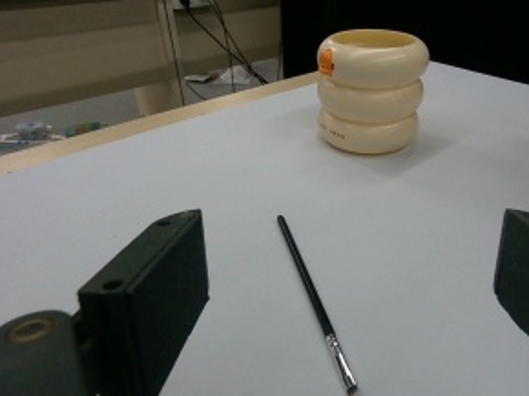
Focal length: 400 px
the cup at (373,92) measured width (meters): 0.10
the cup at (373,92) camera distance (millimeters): 345
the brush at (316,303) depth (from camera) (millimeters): 227
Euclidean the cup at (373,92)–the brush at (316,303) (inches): 8
